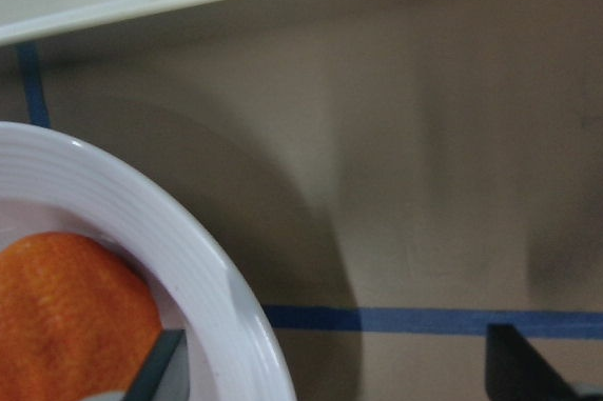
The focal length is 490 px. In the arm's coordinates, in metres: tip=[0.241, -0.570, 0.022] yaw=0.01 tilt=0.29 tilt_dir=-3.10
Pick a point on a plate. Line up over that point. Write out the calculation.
Plate: at (28, 179)
Where the gripper would land: (348, 307)
Gap right in the picture: about -0.111 m
Gap up in the picture: about 0.050 m
Picture right, in the arm's axes = (cos(yaw), sin(yaw)) = (cos(0.01), sin(0.01)) = (1.000, 0.010)
Picture up, in the arm's axes = (-sin(yaw), cos(yaw)) = (-0.010, 1.000)
Move = gap right * picture right + gap up * picture up = -0.111 * (1.000, 0.010) + 0.050 * (-0.010, 1.000) = (-0.112, 0.049) m
New position = tip + move = (0.241, -0.570) + (-0.112, 0.049) = (0.129, -0.521) m
Length of the move = sqrt((-0.112)^2 + 0.049^2) = 0.122 m
Lined up already (within 0.02 m)? 0.122 >= 0.02, so no
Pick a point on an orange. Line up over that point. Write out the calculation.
Orange: at (59, 326)
Where the gripper would land: (348, 307)
Gap right in the picture: about -0.084 m
Gap up in the picture: about 0.006 m (as if seen from straight overhead; perspective puts the point's pixel below the landing spot)
Picture right, in the arm's axes = (cos(yaw), sin(yaw)) = (cos(0.01), sin(0.01)) = (1.000, 0.010)
Picture up, in the arm's axes = (-sin(yaw), cos(yaw)) = (-0.010, 1.000)
Move = gap right * picture right + gap up * picture up = -0.084 * (1.000, 0.010) + 0.006 * (-0.010, 1.000) = (-0.084, 0.005) m
New position = tip + move = (0.241, -0.570) + (-0.084, 0.005) = (0.157, -0.565) m
Length of the move = sqrt((-0.084)^2 + 0.005^2) = 0.084 m
Lined up already (within 0.02 m)? 0.084 >= 0.02, so no
